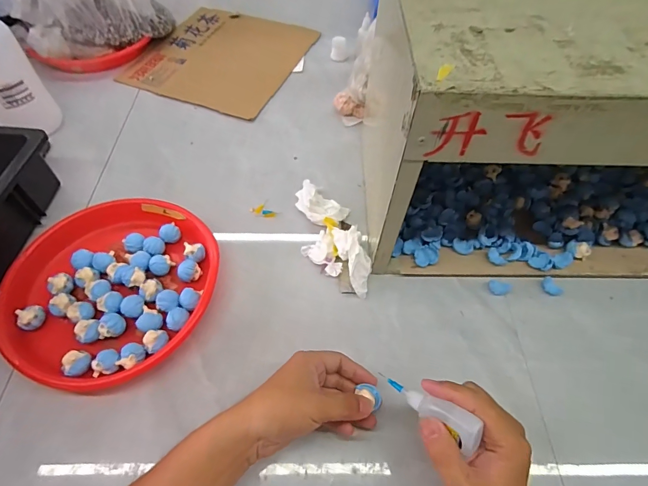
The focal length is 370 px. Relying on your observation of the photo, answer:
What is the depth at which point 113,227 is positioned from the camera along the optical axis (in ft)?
1.75

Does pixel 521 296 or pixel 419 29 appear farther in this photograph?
pixel 521 296

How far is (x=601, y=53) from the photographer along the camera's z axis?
31.6 cm

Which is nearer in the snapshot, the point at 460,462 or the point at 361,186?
the point at 460,462

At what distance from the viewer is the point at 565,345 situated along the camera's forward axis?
0.46m

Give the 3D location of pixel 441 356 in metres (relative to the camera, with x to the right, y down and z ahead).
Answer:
(0.142, 0.137, 0.453)

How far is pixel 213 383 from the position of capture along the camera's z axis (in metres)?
0.43

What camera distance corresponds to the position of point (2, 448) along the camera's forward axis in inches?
15.28

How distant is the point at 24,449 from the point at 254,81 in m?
0.66

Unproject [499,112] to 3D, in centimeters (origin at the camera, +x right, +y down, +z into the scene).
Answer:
(14.0, -10.4, 29.8)

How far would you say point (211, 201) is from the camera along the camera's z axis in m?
0.58

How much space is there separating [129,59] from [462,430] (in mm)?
868

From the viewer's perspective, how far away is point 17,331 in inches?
16.98

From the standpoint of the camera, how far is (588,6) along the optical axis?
1.188 feet

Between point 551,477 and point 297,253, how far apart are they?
37.8 cm

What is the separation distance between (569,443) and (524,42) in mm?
400

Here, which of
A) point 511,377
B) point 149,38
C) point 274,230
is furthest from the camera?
point 149,38

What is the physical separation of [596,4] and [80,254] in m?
0.64

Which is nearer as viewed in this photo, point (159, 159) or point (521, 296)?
point (521, 296)

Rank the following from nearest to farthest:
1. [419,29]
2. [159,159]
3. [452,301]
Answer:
1. [419,29]
2. [452,301]
3. [159,159]

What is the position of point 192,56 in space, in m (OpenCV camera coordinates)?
(-0.277, -0.392, 0.787)

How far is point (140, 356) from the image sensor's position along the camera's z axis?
420 millimetres

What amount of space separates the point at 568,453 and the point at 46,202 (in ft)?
2.41
